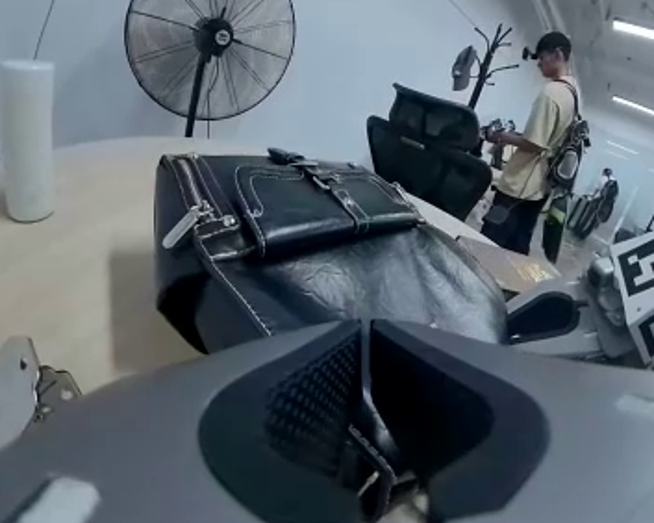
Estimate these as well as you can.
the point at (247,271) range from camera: 16.6 centimeters
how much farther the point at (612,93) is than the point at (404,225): 204.4 centimeters
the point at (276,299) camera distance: 15.4 centimeters
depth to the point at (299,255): 19.8 centimeters
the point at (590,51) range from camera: 207.1 centimeters
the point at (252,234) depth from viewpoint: 17.7 centimeters
